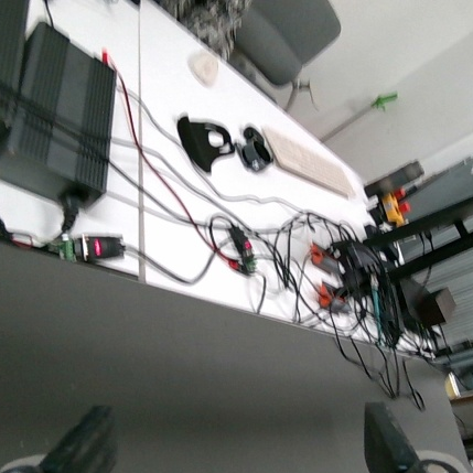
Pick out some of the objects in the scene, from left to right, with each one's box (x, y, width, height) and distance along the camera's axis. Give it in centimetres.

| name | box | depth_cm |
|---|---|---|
| white computer mouse | [189, 51, 29, 36] | 95.4 |
| gray chair | [230, 0, 111, 86] | 186.6 |
| black round device | [236, 127, 36, 45] | 96.3 |
| white keyboard | [264, 128, 90, 70] | 118.6 |

